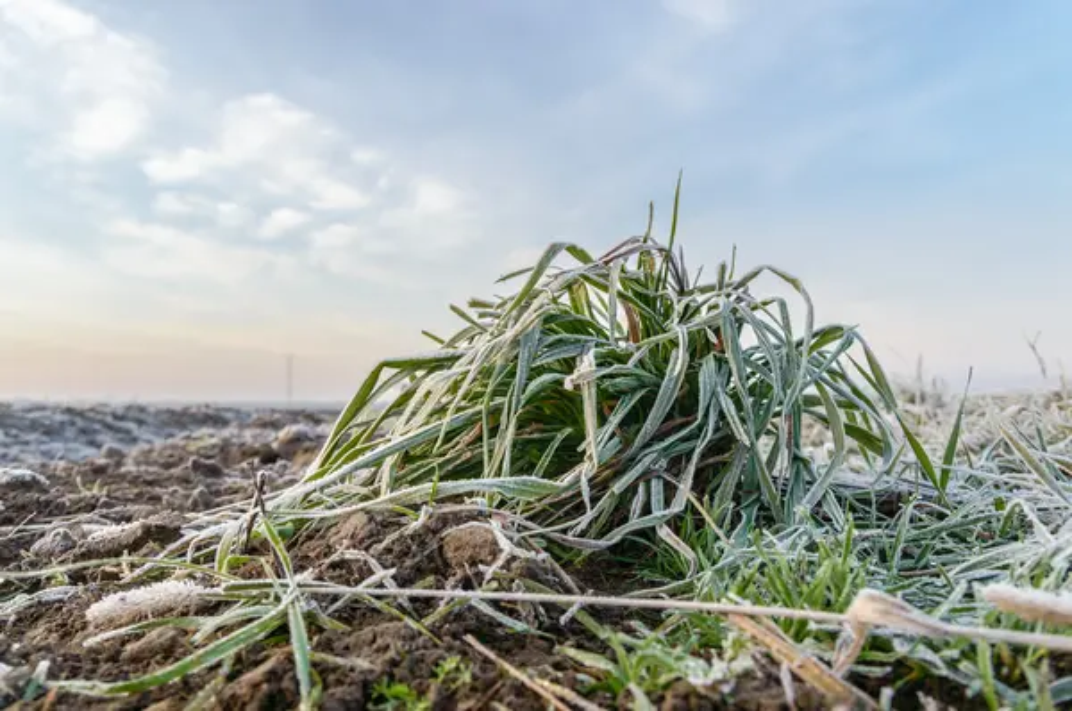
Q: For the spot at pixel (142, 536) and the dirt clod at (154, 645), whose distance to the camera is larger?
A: spot at pixel (142, 536)
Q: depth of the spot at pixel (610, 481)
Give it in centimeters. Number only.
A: 65.6
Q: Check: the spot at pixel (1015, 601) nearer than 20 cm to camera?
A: No.
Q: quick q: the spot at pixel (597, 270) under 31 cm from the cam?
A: No.
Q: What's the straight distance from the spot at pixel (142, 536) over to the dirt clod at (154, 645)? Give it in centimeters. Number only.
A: 21.1
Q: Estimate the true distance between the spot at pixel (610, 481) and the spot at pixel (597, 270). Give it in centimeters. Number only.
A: 13.9
